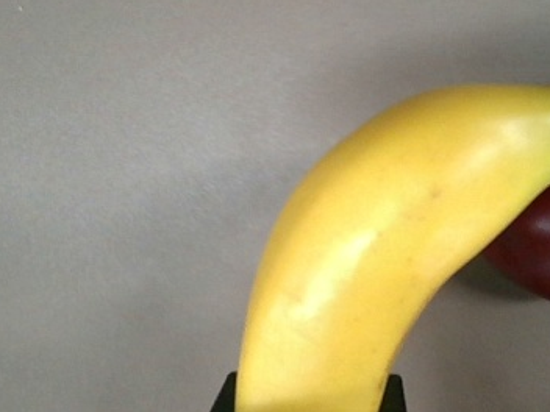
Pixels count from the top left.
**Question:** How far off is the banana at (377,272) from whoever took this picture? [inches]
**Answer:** 4.8 inches.

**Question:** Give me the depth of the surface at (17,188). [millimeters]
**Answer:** Maybe 272 millimeters.

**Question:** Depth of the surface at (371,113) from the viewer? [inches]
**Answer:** 9.4 inches or so.

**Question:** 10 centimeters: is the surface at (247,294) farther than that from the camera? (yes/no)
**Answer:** Yes.

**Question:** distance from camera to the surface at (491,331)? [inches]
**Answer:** That's 9.6 inches.

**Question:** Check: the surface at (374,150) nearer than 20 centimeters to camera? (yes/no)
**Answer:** Yes.

